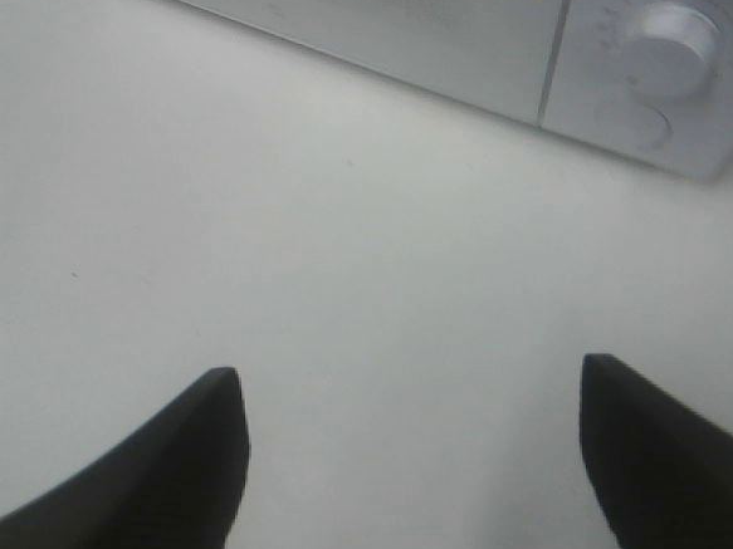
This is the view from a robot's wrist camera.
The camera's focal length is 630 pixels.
Prompt: Where is the round button at (669, 47) relative to my fingertips, in my own frame, in meters? Return JSON. Count right and down and forward as positive.
Response: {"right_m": 0.107, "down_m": -0.055, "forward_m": 0.155}

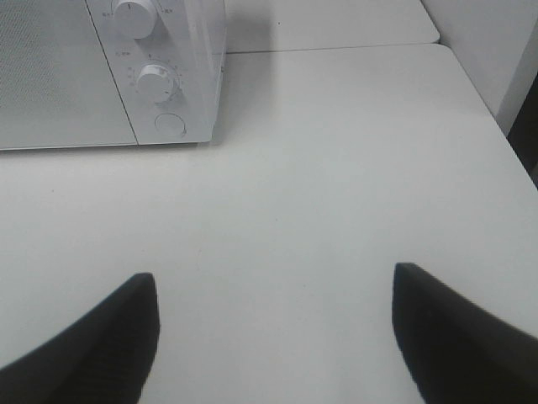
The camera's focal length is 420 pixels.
Prompt: Where is the round button at (135, 16) relative to my fingertips, in my own frame, in meters? Return JSON. Count right and down and forward as positive.
Response: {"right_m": -0.117, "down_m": -0.080, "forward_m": 0.325}

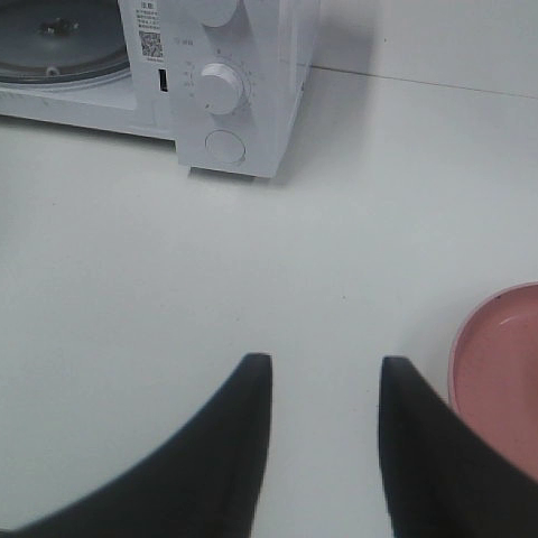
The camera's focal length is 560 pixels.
Prompt: Where is the pink plate at (506, 397) relative to my fingertips, in my own frame, in meters? Return JSON. Use signs: + is right and down and forward.
Response: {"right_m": 0.124, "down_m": 0.159, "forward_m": 0.218}

